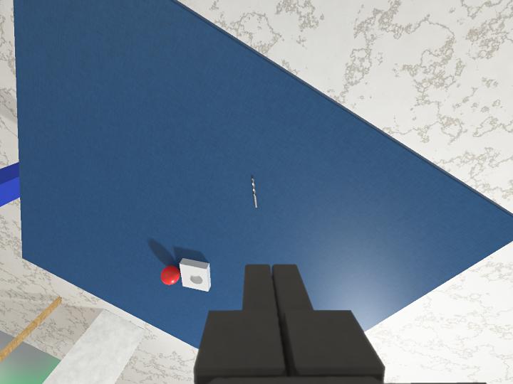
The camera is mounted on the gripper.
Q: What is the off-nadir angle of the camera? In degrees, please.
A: Roughly 32°.
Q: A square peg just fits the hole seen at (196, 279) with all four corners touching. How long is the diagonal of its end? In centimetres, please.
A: Roughly 3.1 centimetres.
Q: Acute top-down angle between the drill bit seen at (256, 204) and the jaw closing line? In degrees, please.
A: Roughly 83°.
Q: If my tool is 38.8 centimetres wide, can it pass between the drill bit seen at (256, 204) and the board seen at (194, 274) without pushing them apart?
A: No.
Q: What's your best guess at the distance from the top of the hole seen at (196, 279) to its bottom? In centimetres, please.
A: Roughly 0.8 centimetres.
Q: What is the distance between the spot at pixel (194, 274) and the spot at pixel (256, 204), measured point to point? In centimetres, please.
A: Roughly 24.3 centimetres.
